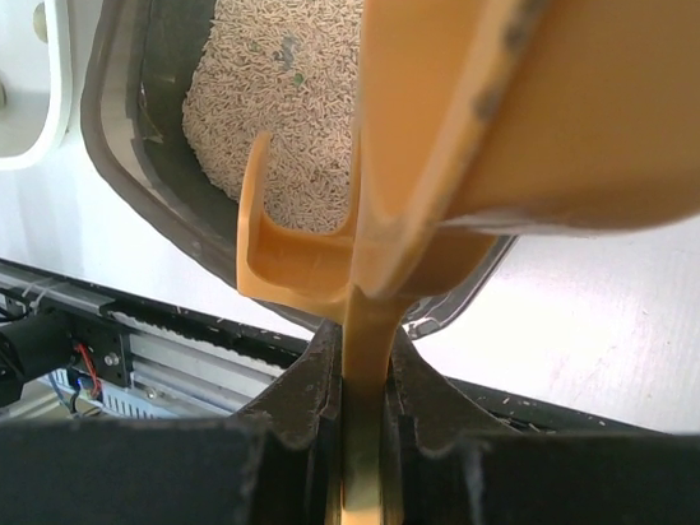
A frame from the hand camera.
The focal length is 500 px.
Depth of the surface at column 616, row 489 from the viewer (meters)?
0.031
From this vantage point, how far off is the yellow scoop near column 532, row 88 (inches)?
2.4
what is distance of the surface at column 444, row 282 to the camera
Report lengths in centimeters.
9.0
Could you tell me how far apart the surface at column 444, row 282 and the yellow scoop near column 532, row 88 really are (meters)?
0.038
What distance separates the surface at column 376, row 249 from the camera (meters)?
0.092
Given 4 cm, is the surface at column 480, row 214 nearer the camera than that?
no
